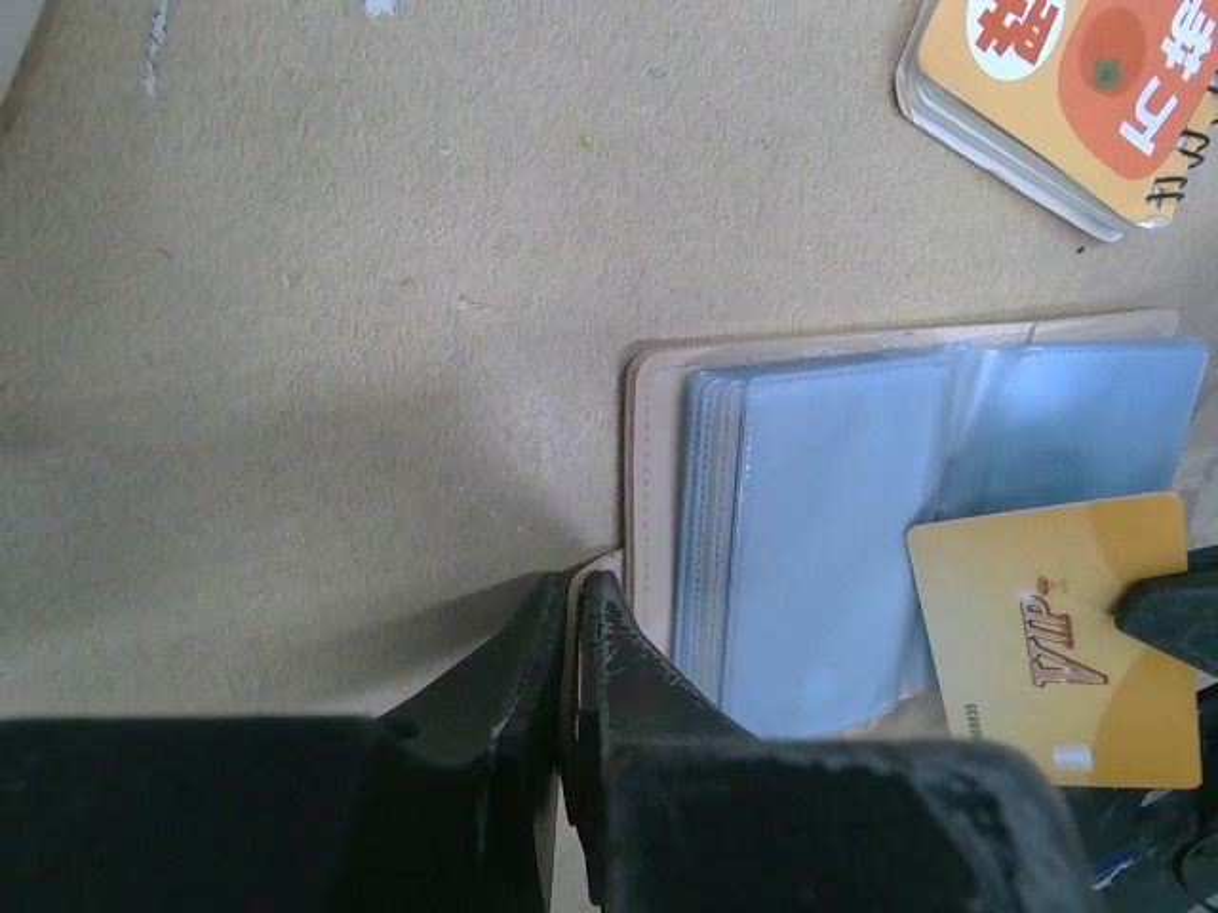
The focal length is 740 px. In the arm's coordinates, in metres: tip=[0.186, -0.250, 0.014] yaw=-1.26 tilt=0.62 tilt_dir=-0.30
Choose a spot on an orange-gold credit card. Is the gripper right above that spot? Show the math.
Orange-gold credit card: pixel (1041, 676)
Going straight down, the gripper lands at: (570, 578)
Error right in the image ≈ 0.111 m
Error up in the image ≈ -0.036 m
Image right, in the arm's axes = (cos(yaw), sin(yaw)) = (cos(-1.26), sin(-1.26)) = (0.306, -0.952)
Image up, in the arm's axes = (-sin(yaw), cos(yaw)) = (0.952, 0.306)
Move = error right × image right + error up × image up = 0.111 × (0.306, -0.952) + (-0.036) × (0.952, 0.306) = (0.000, -0.117) m
Goal = tip + move = (0.186, -0.250) + (0.000, -0.117) = (0.186, -0.367) m
Length of the move = √(0.000² + (-0.117)²) = 0.117 m
Lined up (within 0.02 m)? 0.117 ≥ 0.02, so no
